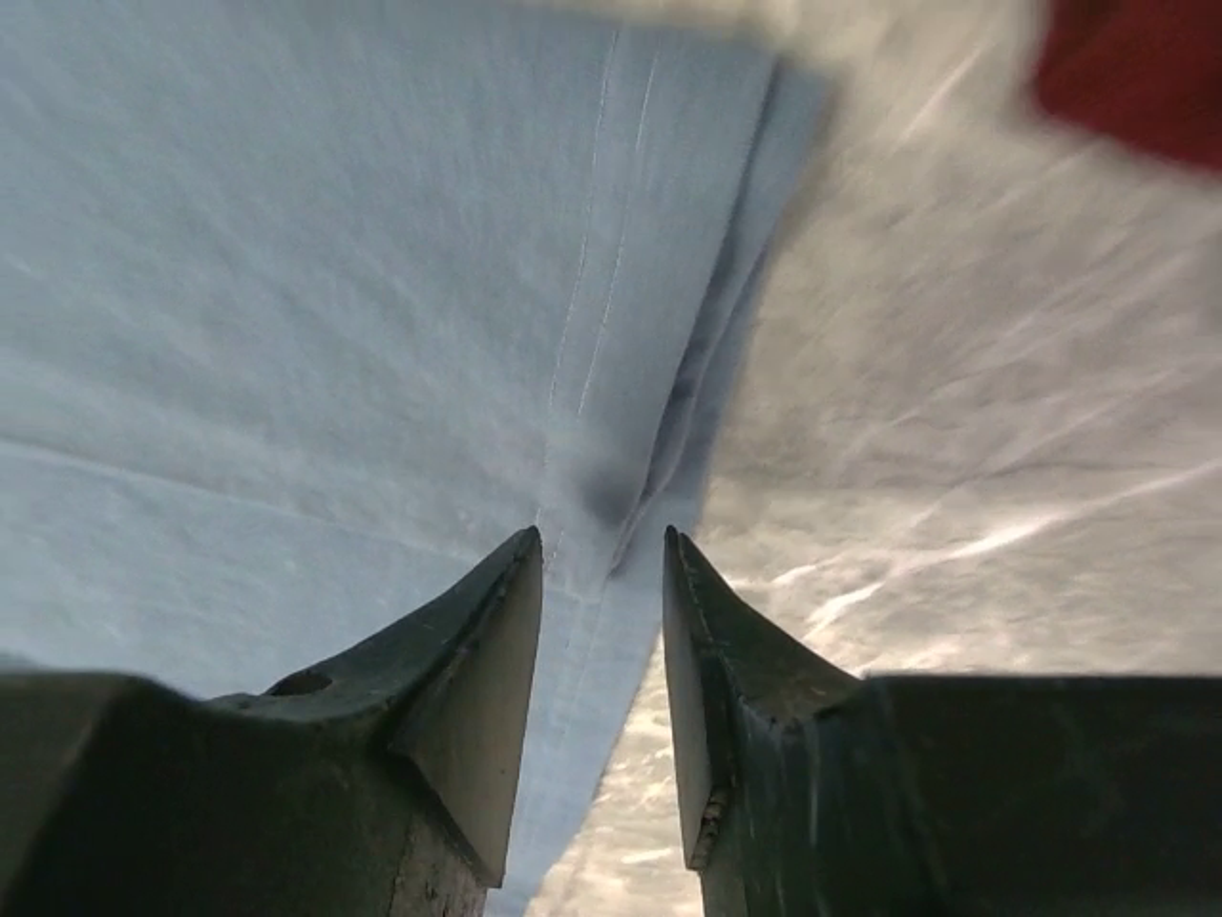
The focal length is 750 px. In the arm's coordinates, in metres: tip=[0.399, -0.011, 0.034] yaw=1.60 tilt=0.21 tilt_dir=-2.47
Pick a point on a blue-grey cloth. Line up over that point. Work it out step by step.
Blue-grey cloth: at (379, 285)
Where the gripper would land: (615, 476)
Error right in the image ≈ -0.044 m
Error up in the image ≈ 0.044 m
Image right, in the arm's axes = (cos(yaw), sin(yaw)) = (cos(1.60), sin(1.60)) = (-0.029, 1.000)
Image up, in the arm's axes = (-sin(yaw), cos(yaw)) = (-1.000, -0.029)
Move = error right * image right + error up * image up = -0.044 * (-0.029, 1.000) + 0.044 * (-1.000, -0.029) = (-0.043, -0.045) m
Target = tip + move = (0.399, -0.011) + (-0.043, -0.045) = (0.356, -0.056) m
Length of the move = sqrt((-0.043)^2 + (-0.045)^2) = 0.062 m
Lined up already (within 0.02 m)? 0.062 >= 0.02, so no
